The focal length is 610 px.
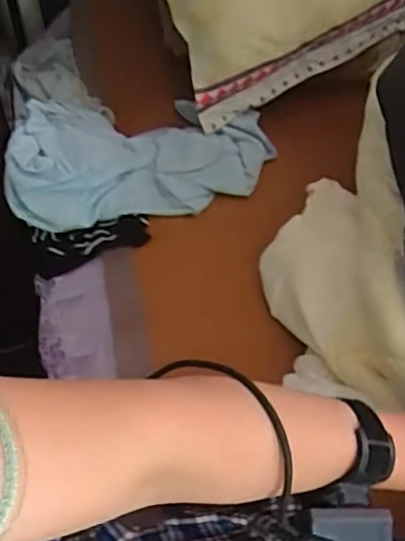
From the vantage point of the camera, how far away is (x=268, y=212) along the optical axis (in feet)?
2.665

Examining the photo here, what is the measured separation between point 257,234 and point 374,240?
0.186m

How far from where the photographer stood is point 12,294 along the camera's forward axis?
120.8cm

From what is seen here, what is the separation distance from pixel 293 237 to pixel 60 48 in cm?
54.4

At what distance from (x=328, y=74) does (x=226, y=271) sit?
405 millimetres

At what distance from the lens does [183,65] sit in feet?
3.853

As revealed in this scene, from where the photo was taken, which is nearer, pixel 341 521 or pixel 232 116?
pixel 341 521

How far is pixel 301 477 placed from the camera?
0.397 m

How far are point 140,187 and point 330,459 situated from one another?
20.27 inches

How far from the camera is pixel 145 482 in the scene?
0.324m

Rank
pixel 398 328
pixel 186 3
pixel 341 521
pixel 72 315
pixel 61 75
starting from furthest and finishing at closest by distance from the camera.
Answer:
1. pixel 61 75
2. pixel 186 3
3. pixel 72 315
4. pixel 398 328
5. pixel 341 521

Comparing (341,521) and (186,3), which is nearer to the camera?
(341,521)

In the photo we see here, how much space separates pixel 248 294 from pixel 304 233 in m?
0.102

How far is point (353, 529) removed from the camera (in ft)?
1.312

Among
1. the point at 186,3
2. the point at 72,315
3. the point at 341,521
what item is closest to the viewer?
the point at 341,521

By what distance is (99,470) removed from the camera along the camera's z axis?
308 millimetres

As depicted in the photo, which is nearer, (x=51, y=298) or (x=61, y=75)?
(x=51, y=298)

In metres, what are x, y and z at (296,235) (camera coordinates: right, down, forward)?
(0.109, -0.040, 0.729)

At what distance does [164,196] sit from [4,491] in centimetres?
60.0

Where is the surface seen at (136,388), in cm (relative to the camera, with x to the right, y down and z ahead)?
(-3.7, 6.7, 33.7)

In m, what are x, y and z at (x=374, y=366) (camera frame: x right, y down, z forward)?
(0.167, 0.095, 0.603)

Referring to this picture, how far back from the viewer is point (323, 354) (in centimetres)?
63.6

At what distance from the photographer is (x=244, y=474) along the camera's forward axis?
0.349 m
